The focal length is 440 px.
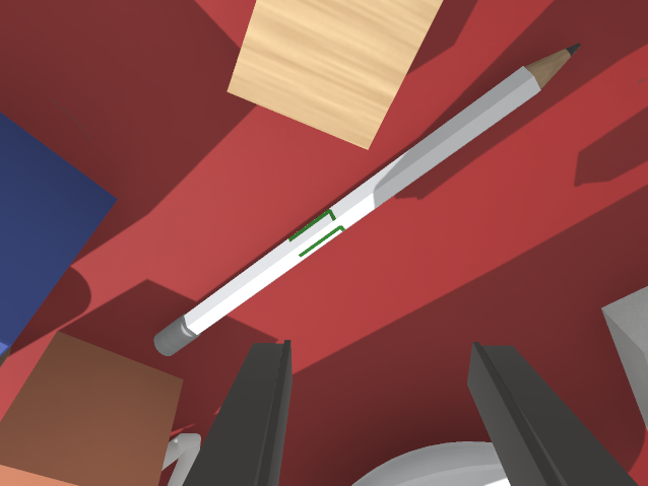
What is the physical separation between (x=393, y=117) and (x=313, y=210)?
0.107ft

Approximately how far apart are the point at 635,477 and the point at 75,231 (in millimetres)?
259

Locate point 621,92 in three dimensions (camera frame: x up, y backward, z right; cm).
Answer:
(3.8, -11.3, 7.6)

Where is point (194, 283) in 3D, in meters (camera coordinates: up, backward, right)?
(-0.012, -0.133, -0.039)

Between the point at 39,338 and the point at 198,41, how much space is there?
0.342 ft

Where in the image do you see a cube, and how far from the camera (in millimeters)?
(331, 60), 77 millimeters

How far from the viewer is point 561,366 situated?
16.6 cm

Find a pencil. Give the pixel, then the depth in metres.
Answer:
(366, 198), 0.114 metres

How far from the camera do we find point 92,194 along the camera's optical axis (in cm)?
11.0

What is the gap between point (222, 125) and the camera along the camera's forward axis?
0.358 ft

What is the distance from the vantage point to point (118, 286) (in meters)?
0.131

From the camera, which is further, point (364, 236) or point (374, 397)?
point (374, 397)

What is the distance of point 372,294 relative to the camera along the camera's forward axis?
141 mm

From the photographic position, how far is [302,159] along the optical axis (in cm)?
11.5

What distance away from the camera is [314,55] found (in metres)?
0.076

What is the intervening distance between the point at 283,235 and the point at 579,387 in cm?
13.4

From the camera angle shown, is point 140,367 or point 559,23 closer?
point 559,23

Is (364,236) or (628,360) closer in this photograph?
(364,236)

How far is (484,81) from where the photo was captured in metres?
0.109
